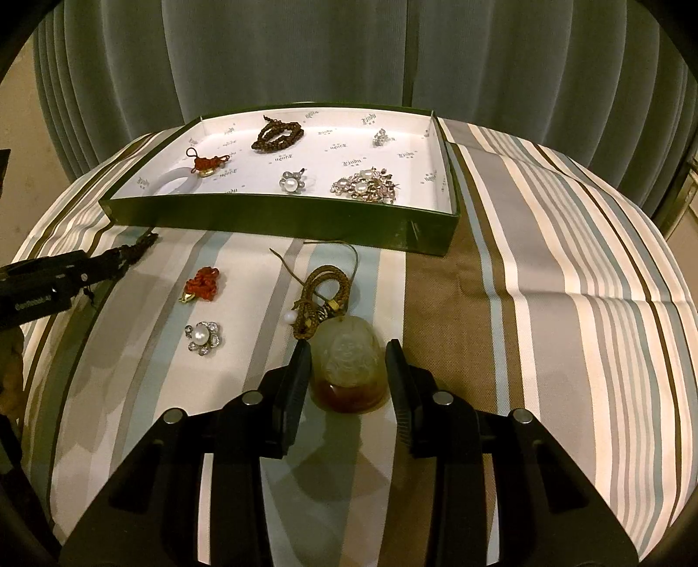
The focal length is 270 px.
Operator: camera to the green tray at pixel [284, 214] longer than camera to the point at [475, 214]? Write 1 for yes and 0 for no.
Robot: 0
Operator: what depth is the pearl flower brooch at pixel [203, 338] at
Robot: 12.6cm
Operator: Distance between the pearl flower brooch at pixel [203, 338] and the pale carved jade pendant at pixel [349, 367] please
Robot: 8.0cm
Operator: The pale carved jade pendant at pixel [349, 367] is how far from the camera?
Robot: 10.6cm
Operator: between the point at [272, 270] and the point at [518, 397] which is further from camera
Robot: the point at [272, 270]
